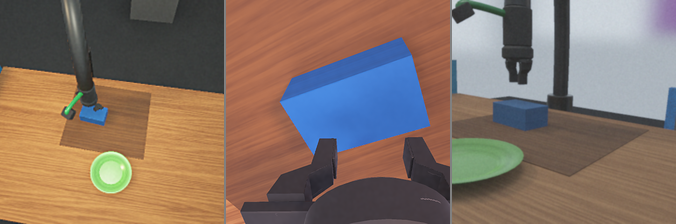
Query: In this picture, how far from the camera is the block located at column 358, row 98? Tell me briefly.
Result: It's 7.0 in away.
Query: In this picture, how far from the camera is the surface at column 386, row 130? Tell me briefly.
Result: It's 7.6 in away.
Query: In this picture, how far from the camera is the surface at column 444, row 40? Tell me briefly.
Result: It's 7.6 in away.
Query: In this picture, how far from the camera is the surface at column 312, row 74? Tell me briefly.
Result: It's 8.1 in away.
